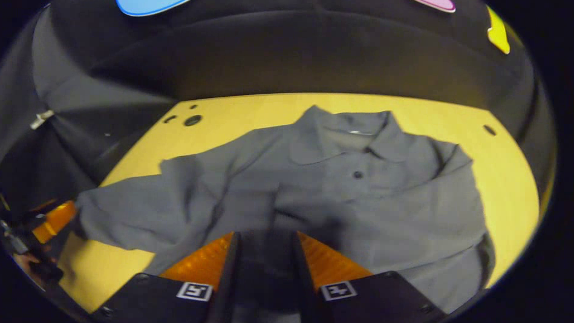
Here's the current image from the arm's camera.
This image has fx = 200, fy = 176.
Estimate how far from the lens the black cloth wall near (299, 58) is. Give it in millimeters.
About 384 mm.
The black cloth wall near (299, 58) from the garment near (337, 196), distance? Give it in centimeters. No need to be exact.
Estimated: 34 cm.
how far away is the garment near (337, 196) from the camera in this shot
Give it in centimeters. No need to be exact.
Maybe 26 cm.
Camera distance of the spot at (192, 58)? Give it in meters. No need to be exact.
About 0.37 m.
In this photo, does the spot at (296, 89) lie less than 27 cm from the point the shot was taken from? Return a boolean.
false
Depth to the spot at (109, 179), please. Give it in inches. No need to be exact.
Around 13 in.
